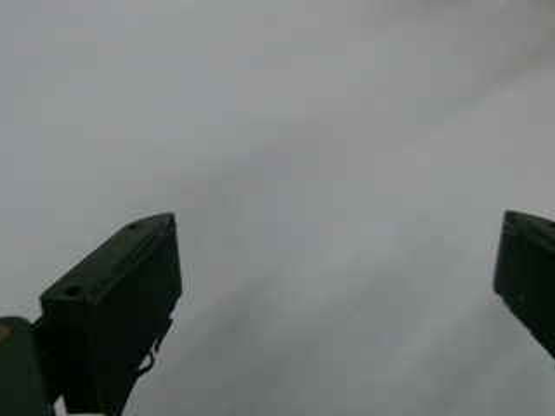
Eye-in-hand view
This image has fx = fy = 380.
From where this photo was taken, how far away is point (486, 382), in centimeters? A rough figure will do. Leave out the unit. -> 11
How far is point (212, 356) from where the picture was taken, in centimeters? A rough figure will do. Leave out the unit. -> 12
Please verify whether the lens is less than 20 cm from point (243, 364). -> Yes.
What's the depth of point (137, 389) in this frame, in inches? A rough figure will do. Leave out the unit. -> 5
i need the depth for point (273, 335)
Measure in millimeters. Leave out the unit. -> 122
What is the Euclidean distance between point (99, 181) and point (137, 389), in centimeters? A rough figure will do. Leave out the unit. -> 9
